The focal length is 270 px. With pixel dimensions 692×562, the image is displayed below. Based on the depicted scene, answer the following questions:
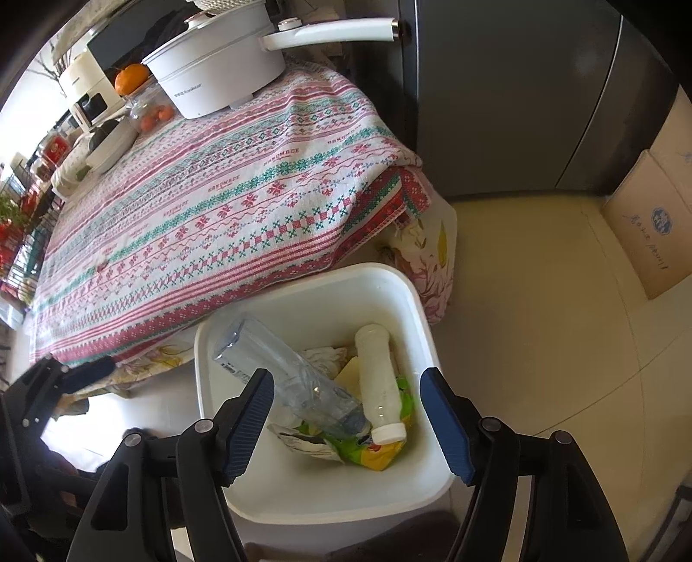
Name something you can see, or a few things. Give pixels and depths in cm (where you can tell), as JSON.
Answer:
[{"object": "clear plastic bottle", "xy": [281, 372]}, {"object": "yellow-green wrapper", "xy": [381, 458], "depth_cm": 28.2}, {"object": "white pot", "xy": [216, 74]}, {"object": "dark cabinet", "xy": [519, 87]}, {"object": "white trash bin", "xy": [415, 303], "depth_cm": 22.4}, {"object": "white milky bottle", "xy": [379, 381], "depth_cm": 30.7}]

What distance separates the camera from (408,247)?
0.879 feet

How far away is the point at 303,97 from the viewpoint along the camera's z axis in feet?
0.93

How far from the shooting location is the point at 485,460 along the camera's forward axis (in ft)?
0.21

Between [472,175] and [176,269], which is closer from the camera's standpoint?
[176,269]

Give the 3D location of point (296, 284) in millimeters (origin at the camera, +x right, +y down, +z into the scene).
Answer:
(-47, -18, 241)

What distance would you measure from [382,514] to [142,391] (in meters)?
0.65

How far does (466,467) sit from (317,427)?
288 millimetres

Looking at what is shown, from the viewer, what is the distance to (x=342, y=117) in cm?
24.8

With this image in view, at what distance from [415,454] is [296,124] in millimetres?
404

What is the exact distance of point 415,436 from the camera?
28.7 cm

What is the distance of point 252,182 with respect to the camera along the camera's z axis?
23.6cm

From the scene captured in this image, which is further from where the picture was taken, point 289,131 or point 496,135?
point 496,135

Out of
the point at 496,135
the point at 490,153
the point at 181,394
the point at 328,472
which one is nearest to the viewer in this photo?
the point at 328,472

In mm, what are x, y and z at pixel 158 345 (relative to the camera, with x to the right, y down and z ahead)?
(-217, 47, 248)

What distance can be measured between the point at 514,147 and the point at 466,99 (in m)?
0.17

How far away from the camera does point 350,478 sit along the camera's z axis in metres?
0.27

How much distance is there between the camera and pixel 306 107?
27.5 cm
